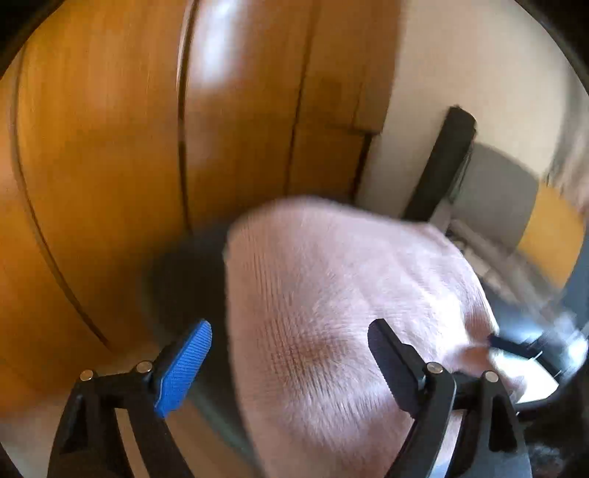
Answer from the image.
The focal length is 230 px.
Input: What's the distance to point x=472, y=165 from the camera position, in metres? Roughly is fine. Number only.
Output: 0.74
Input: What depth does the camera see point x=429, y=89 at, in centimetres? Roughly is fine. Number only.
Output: 79
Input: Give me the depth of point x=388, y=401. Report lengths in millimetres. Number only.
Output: 111
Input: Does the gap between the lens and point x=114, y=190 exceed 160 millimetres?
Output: Yes
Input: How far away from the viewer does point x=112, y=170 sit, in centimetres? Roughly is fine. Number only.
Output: 32
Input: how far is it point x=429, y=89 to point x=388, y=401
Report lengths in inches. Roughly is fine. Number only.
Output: 54
